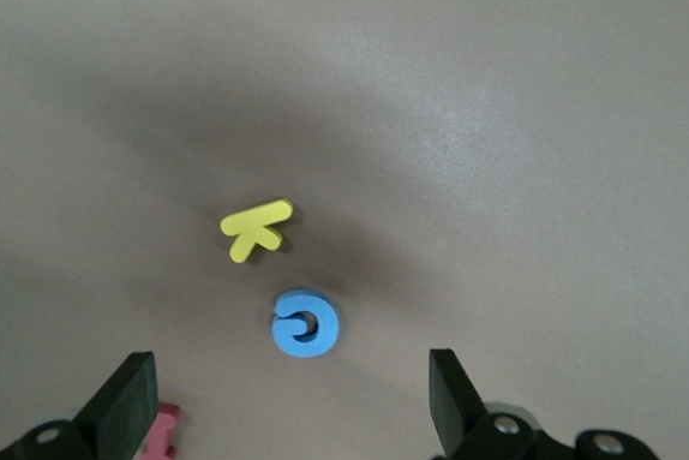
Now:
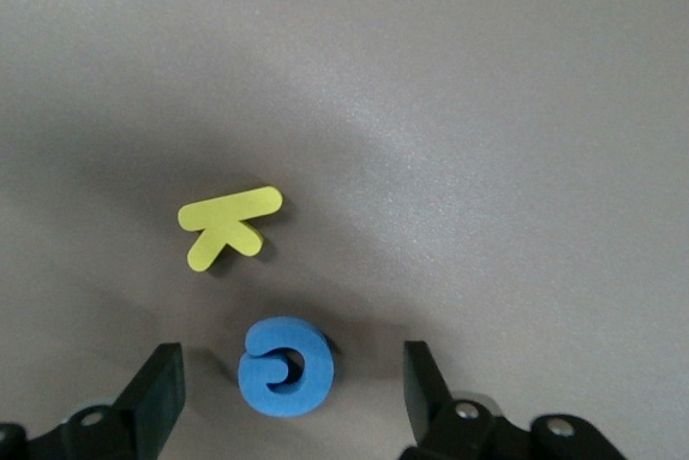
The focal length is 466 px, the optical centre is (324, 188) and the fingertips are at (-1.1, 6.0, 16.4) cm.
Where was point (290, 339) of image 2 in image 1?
[306, 305]
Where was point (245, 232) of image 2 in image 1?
[268, 233]
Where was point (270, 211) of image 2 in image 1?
[284, 218]
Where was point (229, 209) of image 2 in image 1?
[255, 218]
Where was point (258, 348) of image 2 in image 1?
[284, 312]
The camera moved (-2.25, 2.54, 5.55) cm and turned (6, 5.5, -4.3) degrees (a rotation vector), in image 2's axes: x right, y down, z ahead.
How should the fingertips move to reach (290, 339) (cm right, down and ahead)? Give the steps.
Match in image 1: (306, 305)
Lens distortion: small
Corrected for the turn = (306, 305) rotated by (-6, -5.5, 4.3) degrees = (249, 356)
Parallax in x = 249 − 290 = -41 px
Pixels from centre = 249 − 324 = -75 px
Depth = (focal length × move right − pixels from centre × move ahead) / parallax = (466 × (-2.25) − (-75) × 5.55) / (-41) = (-1048.5 − (-416.25)) / (-41) = -632.25 / (-41) = 15.4 cm
Right of the camera = (x − centre x) × depth / focal length = (290 − 324) × 15.4 / 466 = -1.1 cm
Down from the camera = (y − centre y) × depth / focal length = (339 − 188) × 15.4 / 466 = 5.0 cm
From the fingertips = (right, down, depth) − fingertips = (-1.1, 5.0, 15.4) − (-1.1, 6.0, 16.4) = (0.0, -1.0, -1.0) cm
Between the fingers? maybe
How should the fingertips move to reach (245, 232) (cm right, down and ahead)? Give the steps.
Match in image 1: (268, 233)
Lens distortion: small
Corrected for the turn = (268, 233) rotated by (-6, -5.5, 4.3) degrees = (215, 278)
Parallax in y = 278 − 232 = 46 px
Pixels from centre = 278 − 188 = 90 px
Depth = (focal length × move down − pixels from centre × move ahead) / parallax = (466 × 2.54 − 90 × 5.55) / 46 = (1183.64 − 499.5) / 46 = 684.14 / 46 = 14.9 cm
Right of the camera = (x − centre x) × depth / focal length = (245 − 324) × 14.9 / 466 = -2.5 cm
Down from the camera = (y − centre y) × depth / focal length = (232 − 188) × 14.9 / 466 = 1.4 cm
From the fingertips = (right, down, depth) − fingertips = (-2.5, 1.4, 14.9) − (-1.1, 6.0, 16.4) = (-1.4, -4.6, -1.5) cm
Between the fingers? no
